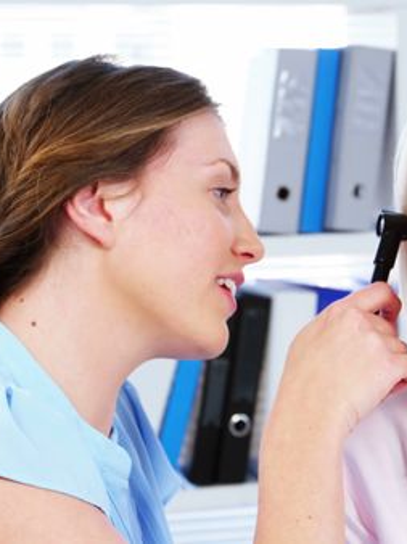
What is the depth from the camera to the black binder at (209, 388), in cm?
238.3
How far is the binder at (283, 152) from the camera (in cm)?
233.6
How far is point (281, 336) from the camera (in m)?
2.395
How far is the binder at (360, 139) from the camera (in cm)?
236.1
